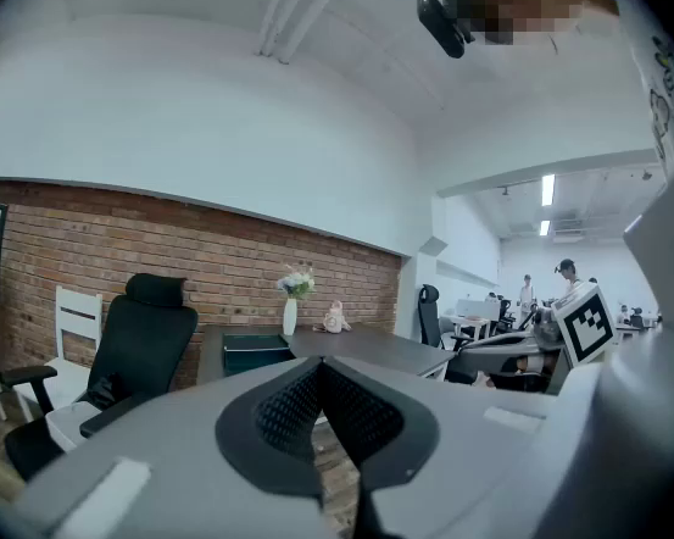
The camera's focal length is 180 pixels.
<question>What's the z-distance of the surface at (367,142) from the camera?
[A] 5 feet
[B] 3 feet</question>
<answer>[A]</answer>
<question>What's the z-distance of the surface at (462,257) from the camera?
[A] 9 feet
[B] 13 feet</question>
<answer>[A]</answer>
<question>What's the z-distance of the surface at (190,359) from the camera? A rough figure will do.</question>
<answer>3 feet</answer>
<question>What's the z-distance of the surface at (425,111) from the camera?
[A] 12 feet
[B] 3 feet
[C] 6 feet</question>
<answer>[C]</answer>
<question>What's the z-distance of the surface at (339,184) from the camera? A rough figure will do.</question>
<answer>4 feet</answer>
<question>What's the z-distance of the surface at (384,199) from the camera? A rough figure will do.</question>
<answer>5 feet</answer>
